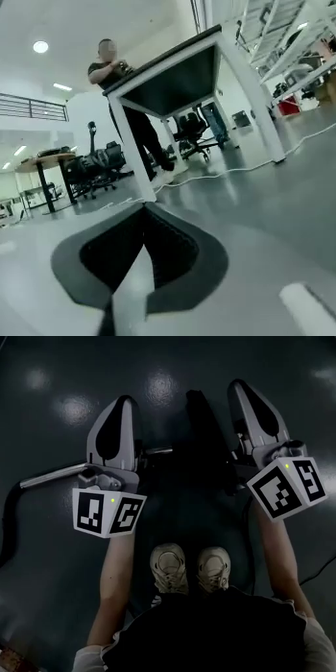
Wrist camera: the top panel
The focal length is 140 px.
farthest of the point at <84, 108> and the point at <233, 110> ... point at <233, 110>
depth of the point at <83, 152> (m) ... 4.6
the point at <74, 174> distance from lens (m) ... 1.9
dist the point at <81, 76> to the point at <83, 152> (m) ... 4.9
the point at <219, 40> camera depth (m) ... 0.6
closer to camera (the point at <190, 84> vs the point at <81, 76>) ... point at <190, 84>
